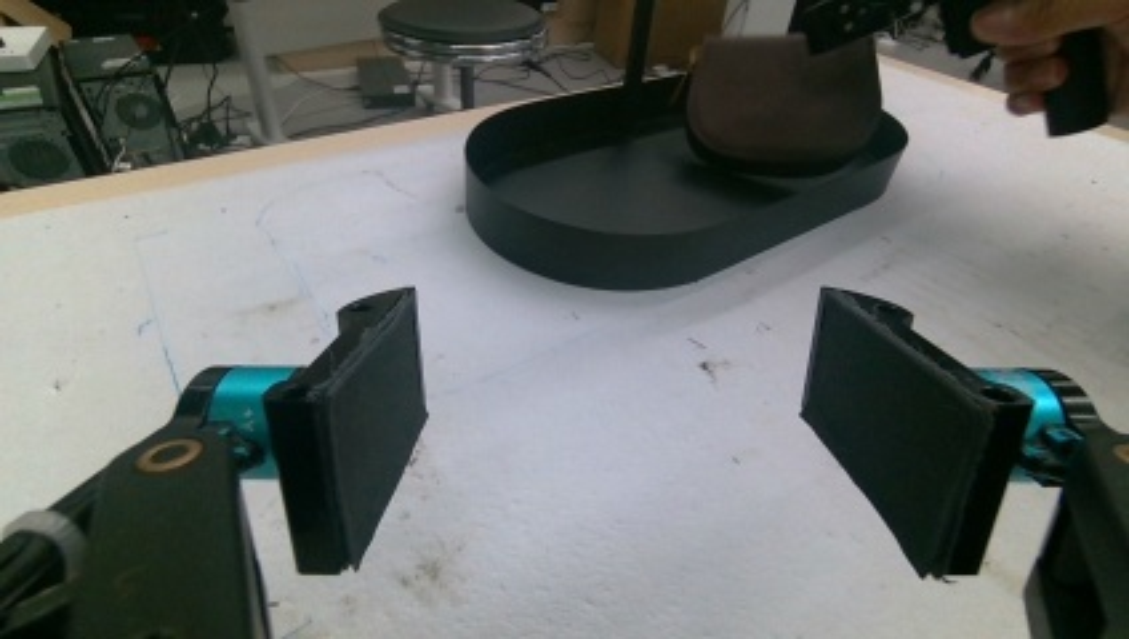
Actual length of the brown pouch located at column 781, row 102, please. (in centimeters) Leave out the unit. 10.4
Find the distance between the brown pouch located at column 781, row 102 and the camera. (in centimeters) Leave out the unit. 31.7
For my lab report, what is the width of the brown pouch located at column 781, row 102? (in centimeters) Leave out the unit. 7.4
